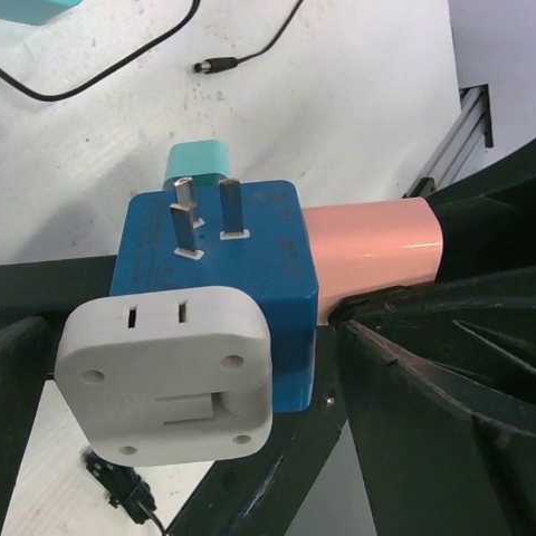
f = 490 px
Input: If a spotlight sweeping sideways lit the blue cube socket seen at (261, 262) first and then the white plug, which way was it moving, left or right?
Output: left
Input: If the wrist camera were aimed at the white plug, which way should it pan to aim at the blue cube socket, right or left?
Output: right
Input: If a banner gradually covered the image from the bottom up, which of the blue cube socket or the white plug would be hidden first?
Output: the white plug
